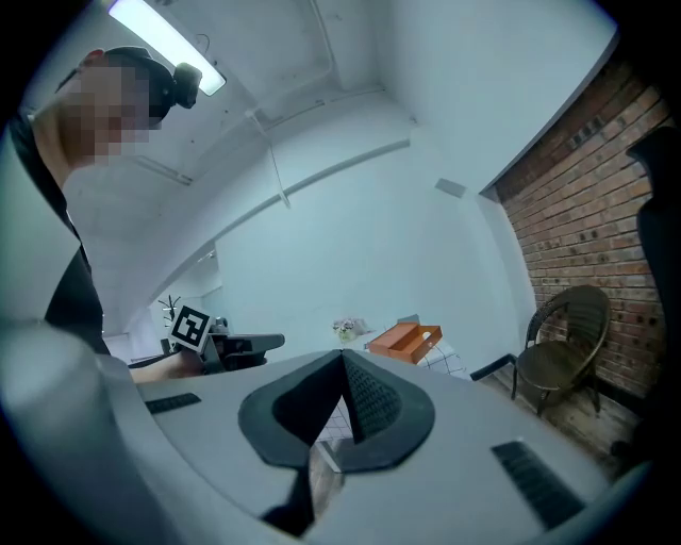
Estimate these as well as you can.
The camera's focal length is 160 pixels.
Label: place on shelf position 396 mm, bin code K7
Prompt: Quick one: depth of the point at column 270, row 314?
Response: 1.31 metres

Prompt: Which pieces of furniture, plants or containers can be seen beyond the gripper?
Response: A chair, flowers and an orange box

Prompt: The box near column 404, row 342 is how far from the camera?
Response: 0.68 metres

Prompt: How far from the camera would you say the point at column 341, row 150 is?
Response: 1.21 metres

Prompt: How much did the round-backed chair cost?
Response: The photo can't tell us what the chair cost.

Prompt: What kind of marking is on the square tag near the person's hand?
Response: A black and white blocky code pattern

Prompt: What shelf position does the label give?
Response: 396 mm

